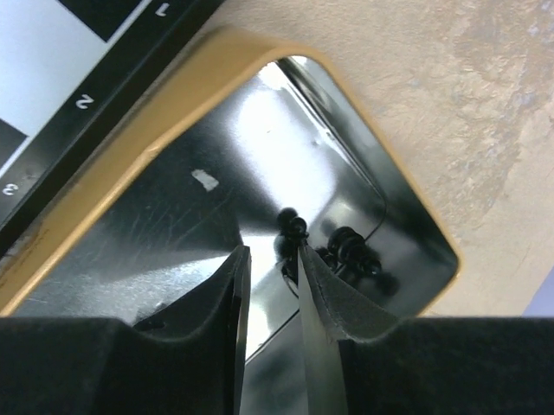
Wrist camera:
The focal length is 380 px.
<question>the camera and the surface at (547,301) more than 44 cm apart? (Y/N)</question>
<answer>N</answer>
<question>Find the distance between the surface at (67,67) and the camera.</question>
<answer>The depth is 9.3 cm.</answer>
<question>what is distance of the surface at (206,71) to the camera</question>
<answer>It's about 8.8 cm away.</answer>
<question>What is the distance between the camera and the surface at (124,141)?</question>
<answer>The surface at (124,141) sits about 9.1 cm away.</answer>
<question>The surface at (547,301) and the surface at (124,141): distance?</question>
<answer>Straight line: 35.8 cm.</answer>
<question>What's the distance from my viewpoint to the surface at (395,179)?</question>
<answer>I'd say 12.2 cm.</answer>
